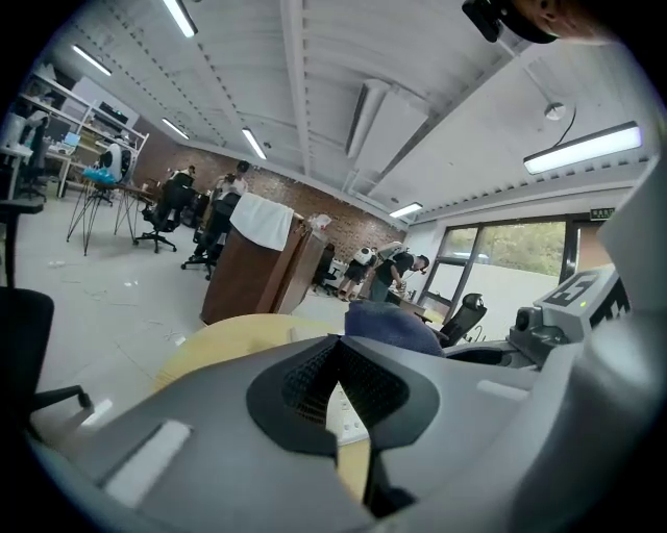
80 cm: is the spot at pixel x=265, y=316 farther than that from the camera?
no

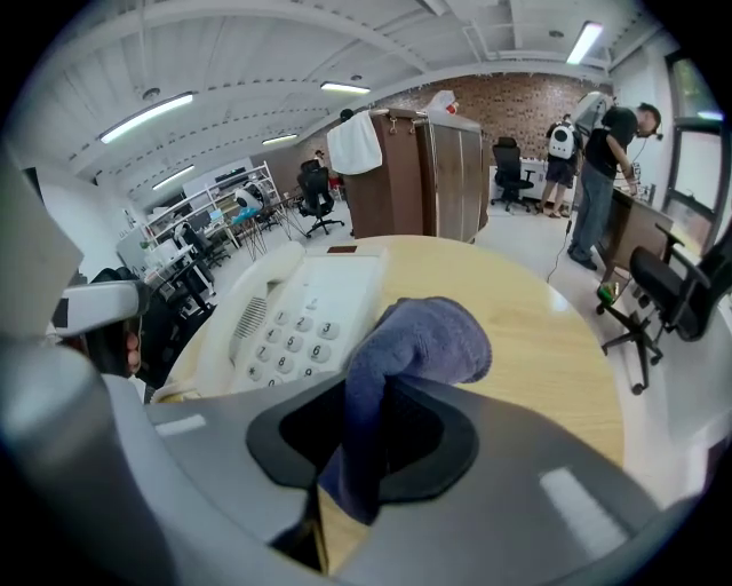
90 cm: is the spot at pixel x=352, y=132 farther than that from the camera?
no

